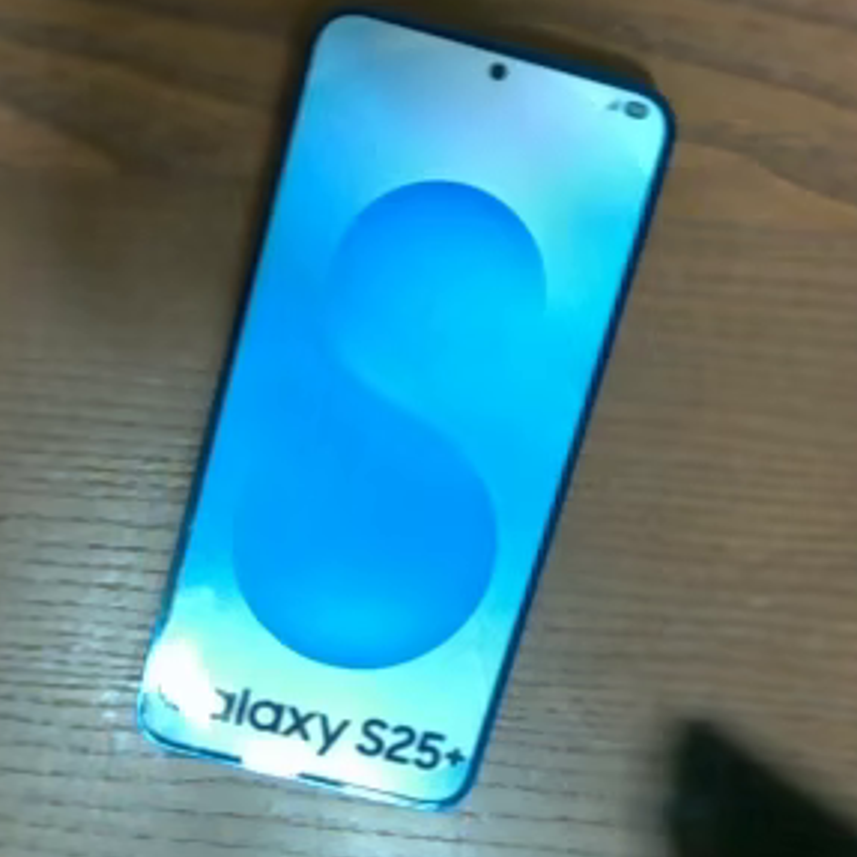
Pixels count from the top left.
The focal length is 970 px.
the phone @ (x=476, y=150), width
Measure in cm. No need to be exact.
7 centimeters
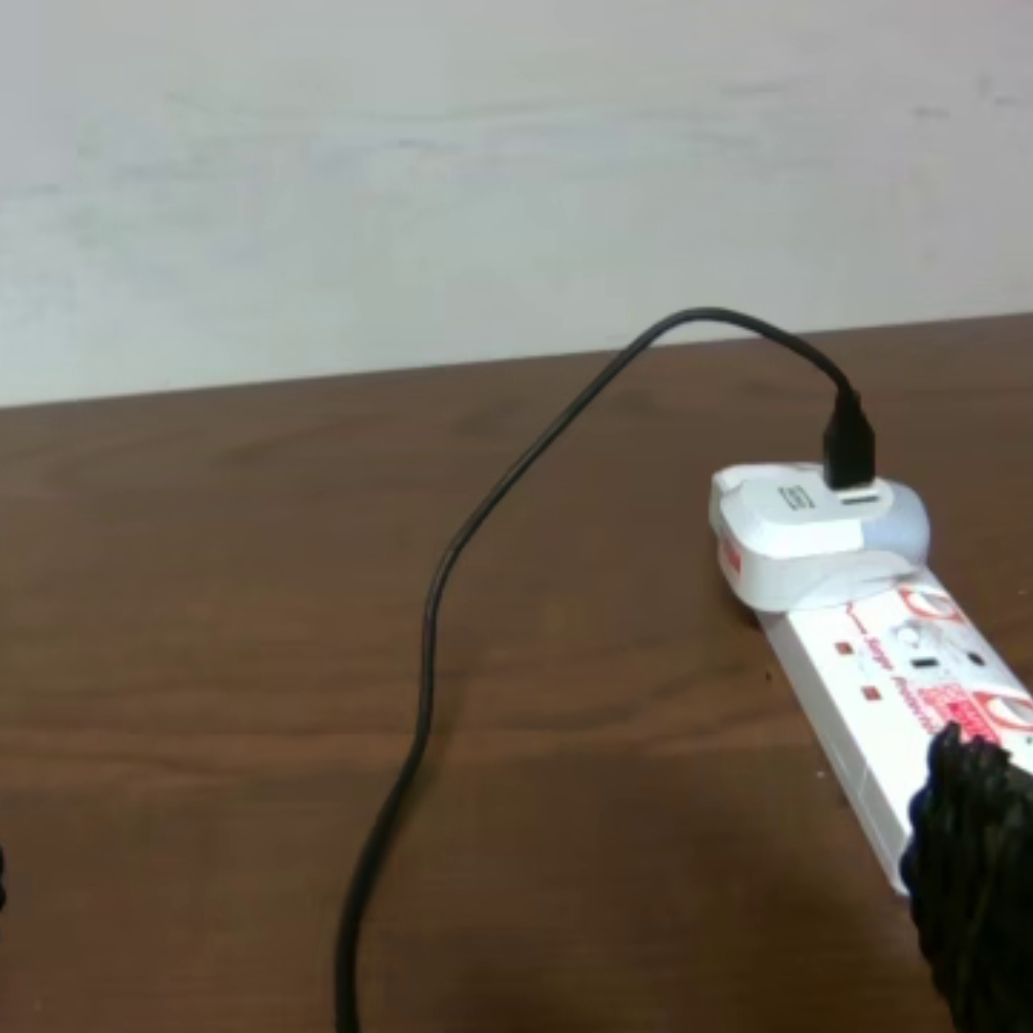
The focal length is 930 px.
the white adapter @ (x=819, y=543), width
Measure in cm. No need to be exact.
5 centimeters
